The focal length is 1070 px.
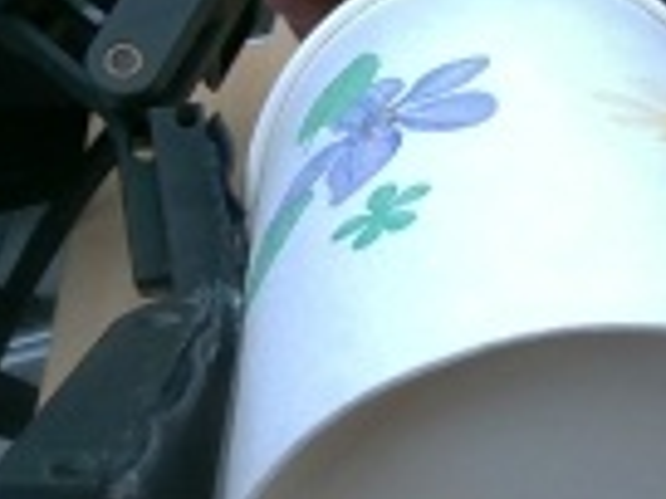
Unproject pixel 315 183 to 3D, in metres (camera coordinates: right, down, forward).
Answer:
(-0.001, -0.005, 0.090)

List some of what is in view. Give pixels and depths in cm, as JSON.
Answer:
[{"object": "paper cup", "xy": [570, 457], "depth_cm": 6.6}]

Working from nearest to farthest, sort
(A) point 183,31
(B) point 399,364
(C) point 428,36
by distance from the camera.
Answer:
(B) point 399,364
(C) point 428,36
(A) point 183,31

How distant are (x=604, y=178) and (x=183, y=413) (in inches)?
1.36

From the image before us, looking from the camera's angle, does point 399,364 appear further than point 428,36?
No

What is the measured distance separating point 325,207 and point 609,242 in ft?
0.084

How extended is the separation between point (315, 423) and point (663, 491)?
23 mm

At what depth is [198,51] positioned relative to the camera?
6.15 inches

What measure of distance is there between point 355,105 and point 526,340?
1.55 inches

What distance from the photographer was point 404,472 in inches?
2.66

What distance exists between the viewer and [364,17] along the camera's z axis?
11.4cm

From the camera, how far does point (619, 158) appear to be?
0.078 metres

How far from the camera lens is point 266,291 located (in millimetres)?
86

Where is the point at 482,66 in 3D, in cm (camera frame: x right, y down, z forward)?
(1.3, -1.6, 9.1)

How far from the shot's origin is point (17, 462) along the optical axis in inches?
2.80

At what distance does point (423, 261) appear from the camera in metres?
0.072

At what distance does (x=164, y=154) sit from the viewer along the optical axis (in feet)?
0.482

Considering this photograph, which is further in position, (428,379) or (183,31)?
(183,31)
